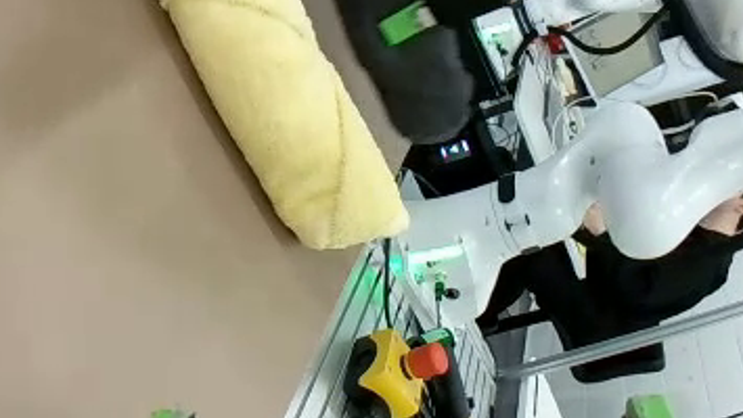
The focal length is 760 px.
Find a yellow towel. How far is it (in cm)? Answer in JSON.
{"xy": [231, 1], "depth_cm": 42.9}
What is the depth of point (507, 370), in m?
1.314
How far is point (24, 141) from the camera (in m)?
0.315
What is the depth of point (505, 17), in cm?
221.8
